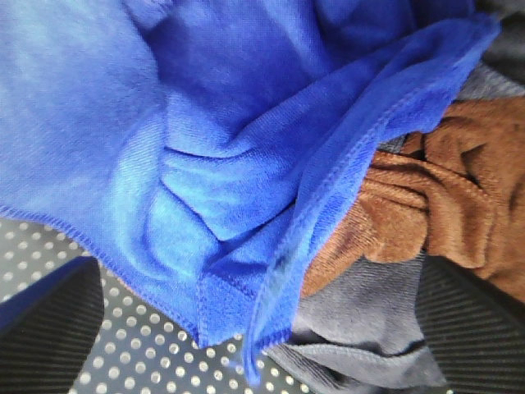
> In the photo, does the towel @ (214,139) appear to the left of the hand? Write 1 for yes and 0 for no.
1
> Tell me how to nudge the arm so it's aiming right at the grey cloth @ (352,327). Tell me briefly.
Roughly 0.050 meters right and 0.079 meters down.
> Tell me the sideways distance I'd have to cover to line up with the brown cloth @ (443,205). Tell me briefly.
0.085 meters right, more or less.
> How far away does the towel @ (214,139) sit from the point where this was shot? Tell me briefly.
Its depth is about 0.184 meters.
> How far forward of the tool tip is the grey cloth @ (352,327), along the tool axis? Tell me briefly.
About 0.073 meters.
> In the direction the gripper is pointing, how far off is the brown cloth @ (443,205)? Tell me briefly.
The brown cloth @ (443,205): 0.068 meters.
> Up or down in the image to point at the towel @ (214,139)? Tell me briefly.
Looks like up.
